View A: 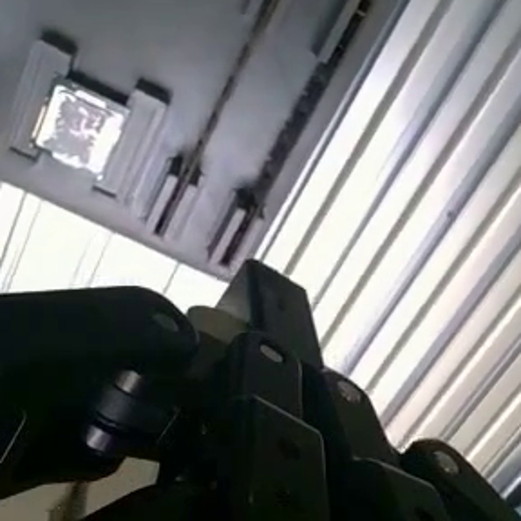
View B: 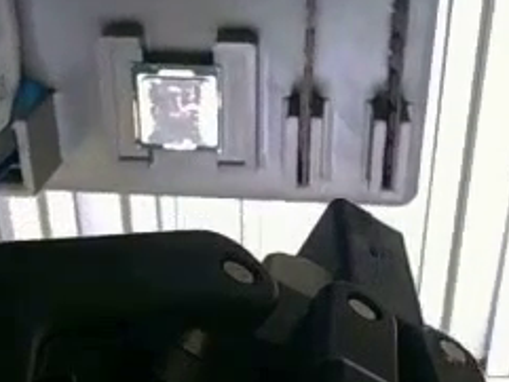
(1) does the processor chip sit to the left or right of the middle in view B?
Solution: Left
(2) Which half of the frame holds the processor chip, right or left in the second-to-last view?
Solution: Left
